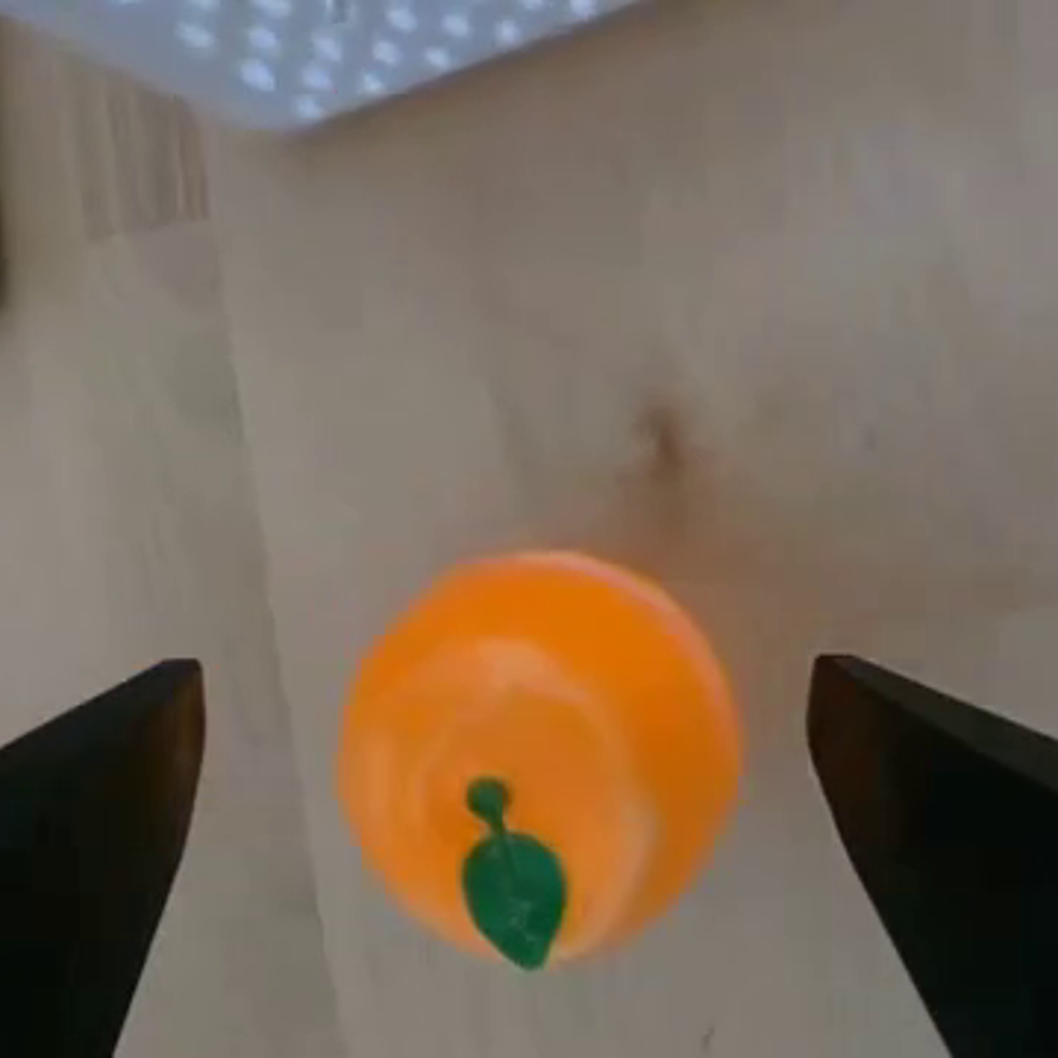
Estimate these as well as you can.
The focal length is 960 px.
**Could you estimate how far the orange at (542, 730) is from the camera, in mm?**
104 mm

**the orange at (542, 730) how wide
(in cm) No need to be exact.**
5 cm

